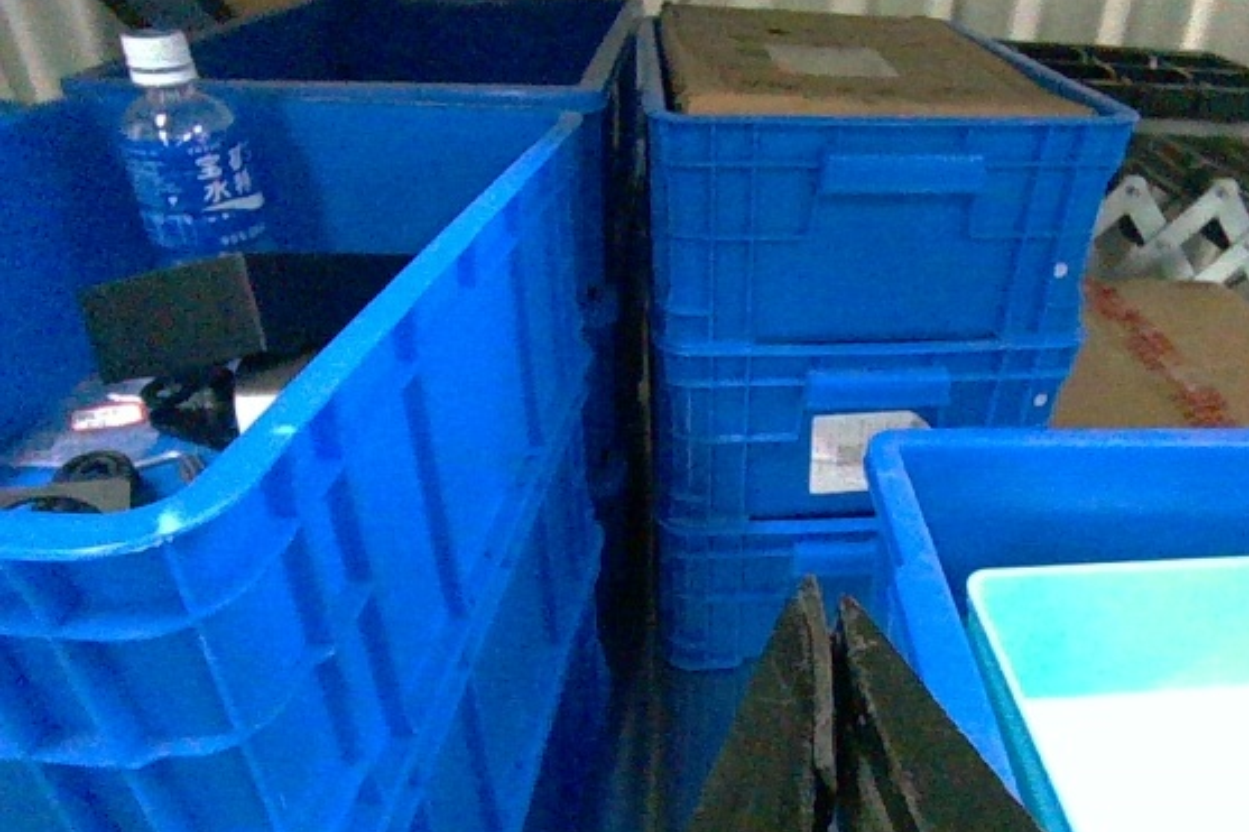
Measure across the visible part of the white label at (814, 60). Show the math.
Real size ≈ 9.6 cm
Edges: (771, 59), (888, 64)
Size in the image = √((888 − 771)² + (64 − 59)²) = 117 px
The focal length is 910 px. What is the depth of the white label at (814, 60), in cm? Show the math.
Depth = focal length × real size / size in the image = 910 × 9.6 / 117 = 74.7 cm
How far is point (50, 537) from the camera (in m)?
0.200
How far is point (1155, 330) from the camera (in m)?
0.985
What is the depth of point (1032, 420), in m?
0.693
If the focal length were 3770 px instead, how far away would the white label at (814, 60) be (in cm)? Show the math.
Depth = focal length × real size / size in the image = 3770 × 9.6 / 117 = 309.3 cm
